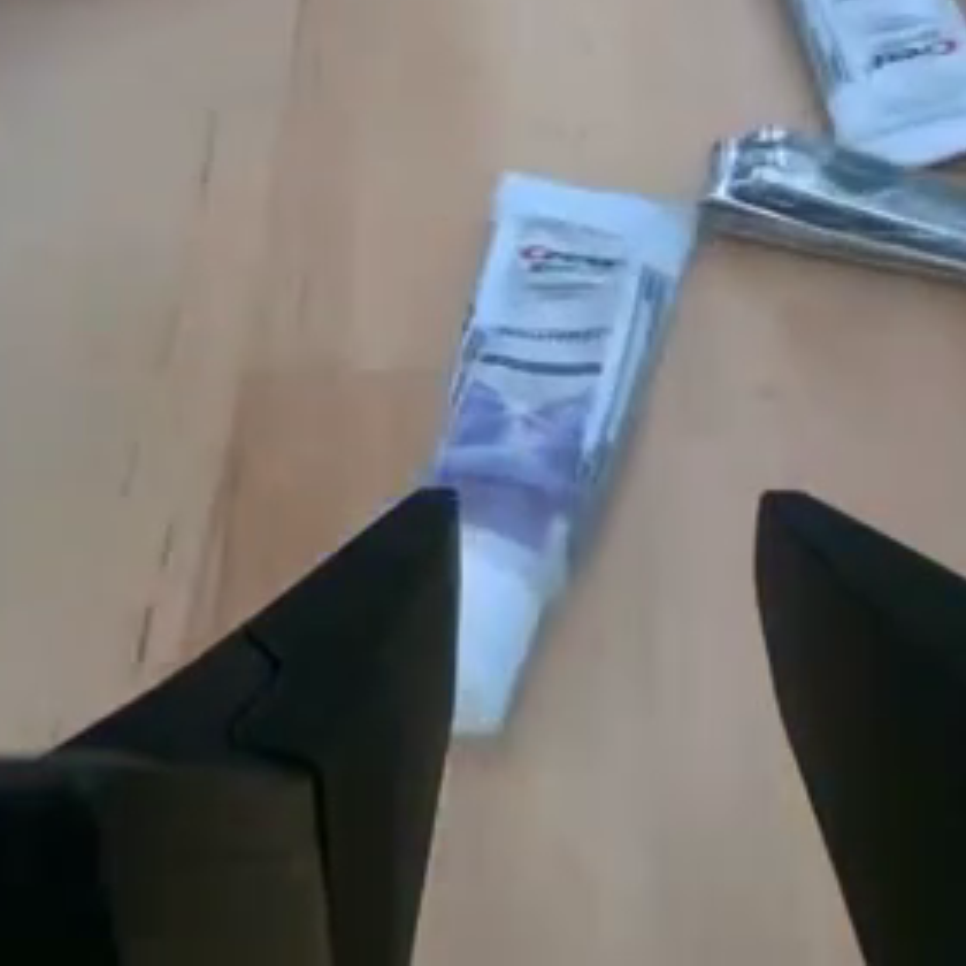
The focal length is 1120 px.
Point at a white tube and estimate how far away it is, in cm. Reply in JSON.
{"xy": [922, 101], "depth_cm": 21.0}
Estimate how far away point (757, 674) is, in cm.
16.0
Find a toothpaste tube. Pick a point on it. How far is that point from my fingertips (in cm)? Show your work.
Where the fingertips would meet: at (616, 551), depth ≈ 11.0 cm
Toothpaste tube: at (591, 246), depth ≈ 19.6 cm
Forward = object depth - fingertip depth = 19.6 - 11.0 = 8.6 cm
Right of the fingertips ≈ 0.4 cm
Down from the fingertips ≈ -3.8 cm
Straight-line distance = sqrt(forward^2 + right^2 + down^2) = sqrt(8.6^2 + 0.4^2 + (-3.8)^2) = 9.4 cm
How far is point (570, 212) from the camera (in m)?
0.200
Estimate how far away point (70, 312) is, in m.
0.201
